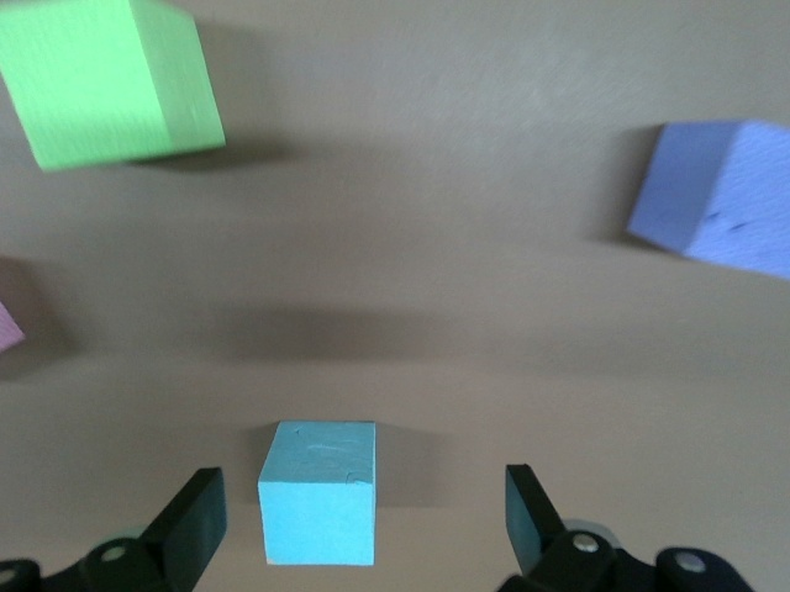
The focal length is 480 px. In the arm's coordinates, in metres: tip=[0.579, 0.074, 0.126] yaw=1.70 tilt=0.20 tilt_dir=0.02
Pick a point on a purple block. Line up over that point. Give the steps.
Purple block: at (12, 333)
Where the gripper would land: (382, 331)
Offset right in the image ≈ -0.219 m
Offset up in the image ≈ 0.002 m
Image right, in the arm's axes = (cos(yaw), sin(yaw)) = (cos(1.70), sin(1.70)) = (-0.129, 0.992)
Image up, in the arm's axes = (-sin(yaw), cos(yaw)) = (-0.992, -0.129)
Move = offset right × image right + offset up × image up = -0.219 × (-0.129, 0.992) + 0.002 × (-0.992, -0.129) = (0.026, -0.218) m
Goal = tip + move = (0.579, 0.074) + (0.026, -0.218) = (0.605, -0.144) m
Distance to move = √(0.026² + (-0.218)²) = 0.220 m
Lined up to begin with (within 0.02 m)? 0.220 ≥ 0.02, so no
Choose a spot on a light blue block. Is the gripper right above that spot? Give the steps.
Light blue block: at (316, 484)
Where the gripper would land: (382, 331)
Offset right in the image ≈ -0.034 m
Offset up in the image ≈ -0.064 m
Image right, in the arm's axes = (cos(yaw), sin(yaw)) = (cos(1.70), sin(1.70)) = (-0.129, 0.992)
Image up, in the arm's axes = (-sin(yaw), cos(yaw)) = (-0.992, -0.129)
Move = offset right × image right + offset up × image up = -0.034 × (-0.129, 0.992) + (-0.064) × (-0.992, -0.129) = (0.068, -0.025) m
Goal = tip + move = (0.579, 0.074) + (0.068, -0.025) = (0.647, 0.049) m
Distance to move = √(0.068² + (-0.025)²) = 0.072 m
Lined up (within 0.02 m)? 0.072 ≥ 0.02, so no
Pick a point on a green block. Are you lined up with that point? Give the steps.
Green block: at (108, 83)
Where the gripper would land: (382, 331)
Offset right in the image ≈ -0.103 m
Offset up in the image ≈ 0.131 m
Image right, in the arm's axes = (cos(yaw), sin(yaw)) = (cos(1.70), sin(1.70)) = (-0.129, 0.992)
Image up, in the arm's axes = (-sin(yaw), cos(yaw)) = (-0.992, -0.129)
Move = offset right × image right + offset up × image up = -0.103 × (-0.129, 0.992) + 0.131 × (-0.992, -0.129) = (-0.117, -0.119) m
Goal = tip + move = (0.579, 0.074) + (-0.117, -0.119) = (0.462, -0.045) m
Distance to move = √((-0.117)² + (-0.119)²) = 0.167 m
Lined up (within 0.02 m)? 0.167 ≥ 0.02, so no
